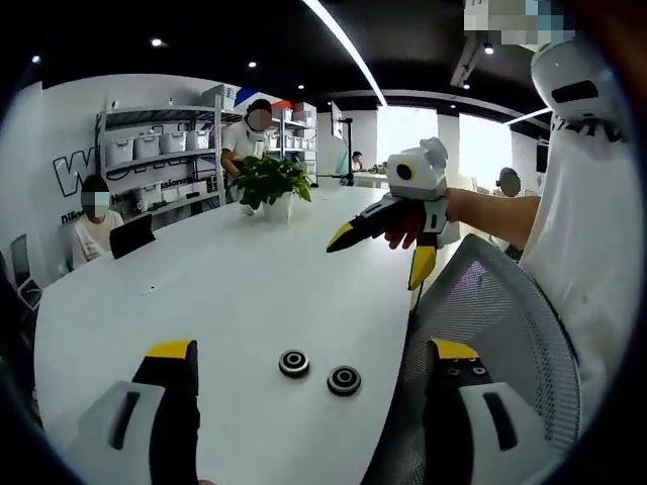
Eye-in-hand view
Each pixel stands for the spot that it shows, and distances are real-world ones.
<question>Estimate the distance that separates point 190,154 and point 235,112.</question>
<answer>98 cm</answer>
<question>In this picture, how far from the camera is point 317,297?</question>
<answer>43 cm</answer>
<question>I'd like to know the distance between point 218,129 and point 190,133.</question>
<answer>38 cm</answer>
<question>Depth of point 190,133 from the viewer?</question>
<answer>184 cm</answer>
